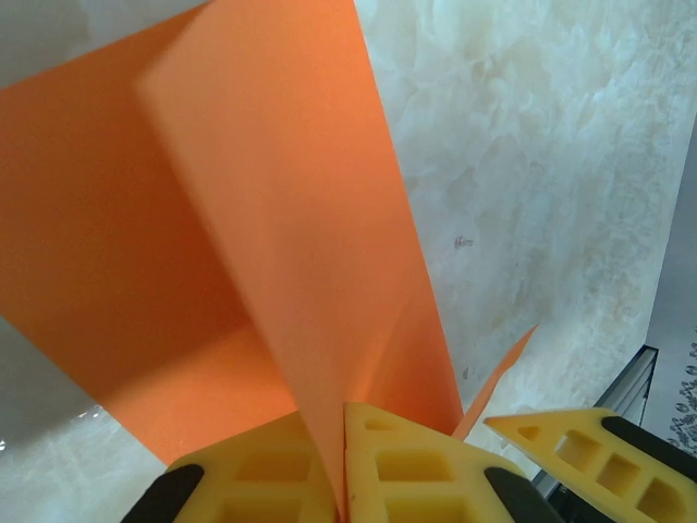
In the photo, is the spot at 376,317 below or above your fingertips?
above

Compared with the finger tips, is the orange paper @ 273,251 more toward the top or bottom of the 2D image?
top

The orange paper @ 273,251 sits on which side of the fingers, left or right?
left

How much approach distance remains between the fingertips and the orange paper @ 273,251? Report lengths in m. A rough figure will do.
0.04m

